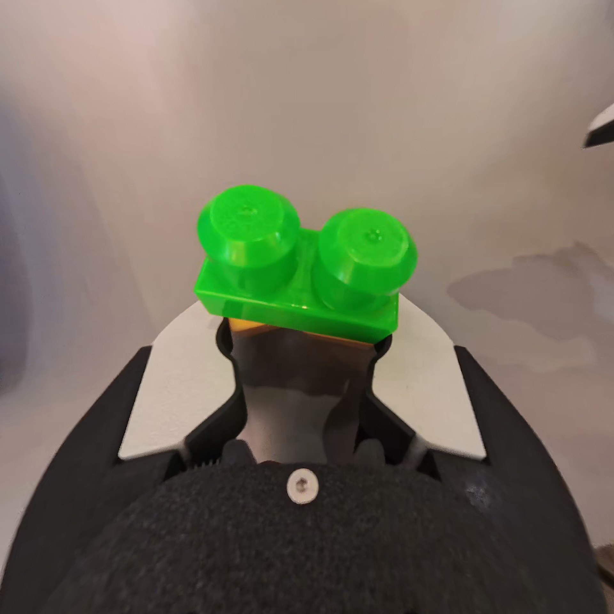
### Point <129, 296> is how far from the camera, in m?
0.150 m

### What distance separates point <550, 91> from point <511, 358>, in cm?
18.1 cm

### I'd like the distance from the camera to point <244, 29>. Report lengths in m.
0.183 m

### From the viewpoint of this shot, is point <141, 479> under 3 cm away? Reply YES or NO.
NO

